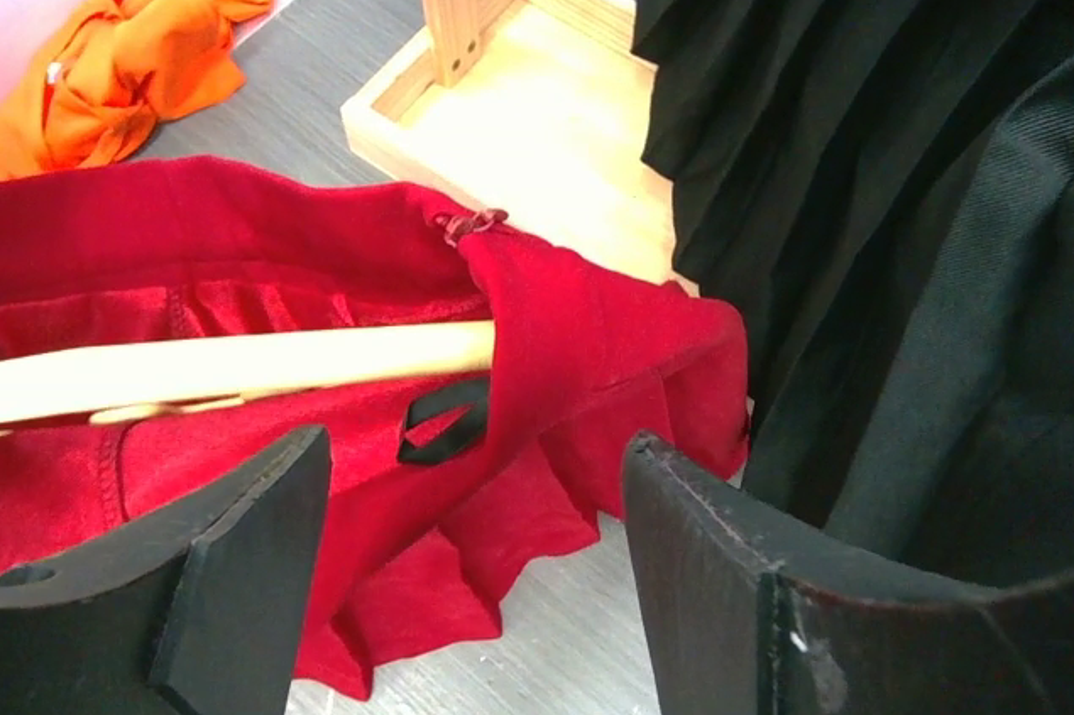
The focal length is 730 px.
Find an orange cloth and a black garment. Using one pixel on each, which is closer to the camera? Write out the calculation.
Orange cloth: at (142, 46), depth ≈ 55.3 cm
Black garment: at (885, 130), depth ≈ 24.8 cm
Depths: 24.8 < 55.3
Answer: black garment
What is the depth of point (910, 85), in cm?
23.6
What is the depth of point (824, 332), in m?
0.278
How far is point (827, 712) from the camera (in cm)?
6.2
